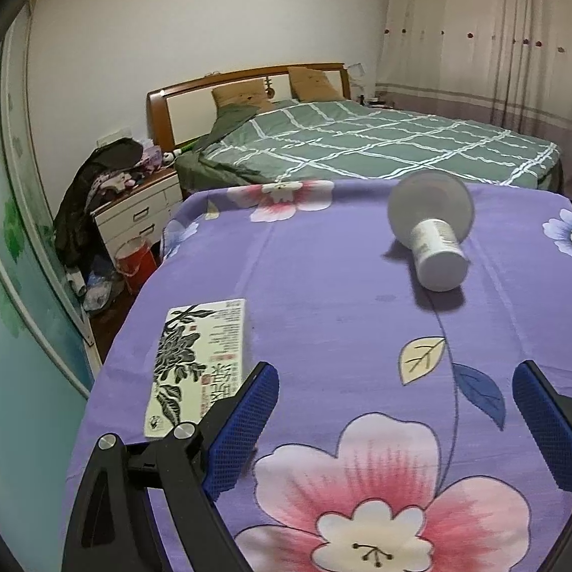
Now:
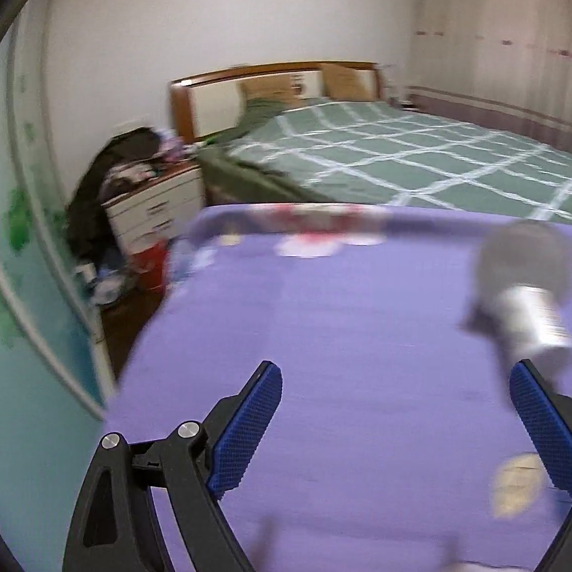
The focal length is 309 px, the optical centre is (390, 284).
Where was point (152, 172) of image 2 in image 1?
[134, 181]
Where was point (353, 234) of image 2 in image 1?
[309, 203]
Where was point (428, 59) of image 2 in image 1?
[394, 56]
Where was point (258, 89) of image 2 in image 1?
[231, 95]
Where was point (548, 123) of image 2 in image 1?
[514, 110]
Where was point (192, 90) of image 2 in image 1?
[168, 100]
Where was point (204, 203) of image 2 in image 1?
hidden
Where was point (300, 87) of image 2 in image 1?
[270, 91]
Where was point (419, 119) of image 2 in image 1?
[386, 114]
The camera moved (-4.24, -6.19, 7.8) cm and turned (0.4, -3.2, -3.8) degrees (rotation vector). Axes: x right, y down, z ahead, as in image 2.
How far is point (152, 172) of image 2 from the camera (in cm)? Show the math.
In image 1: (134, 181)
Lens distortion: too large to triangulate
Depth by eye ≈ 119.8 cm
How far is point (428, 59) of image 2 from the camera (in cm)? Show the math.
In image 1: (394, 56)
Lens distortion: too large to triangulate
Depth by eye ≈ 264.2 cm
